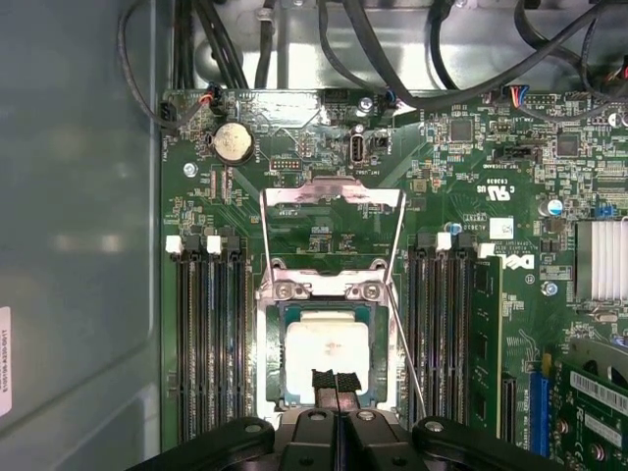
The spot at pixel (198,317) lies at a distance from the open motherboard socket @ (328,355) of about 0.073 m.
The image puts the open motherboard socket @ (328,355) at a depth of 0.204 m.
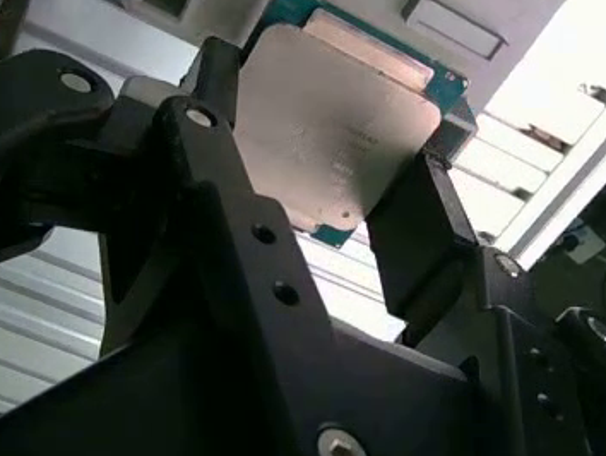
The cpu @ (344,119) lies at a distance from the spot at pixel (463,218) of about 0.031 m.
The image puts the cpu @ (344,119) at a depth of 0.141 m.
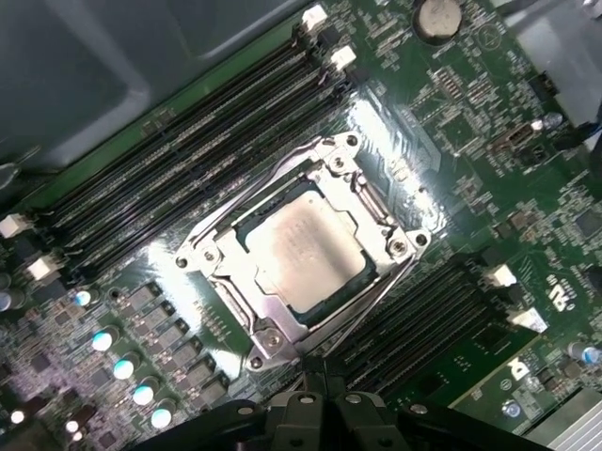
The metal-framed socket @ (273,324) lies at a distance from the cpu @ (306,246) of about 0.038 m.
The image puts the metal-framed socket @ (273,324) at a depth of 0.167 m.
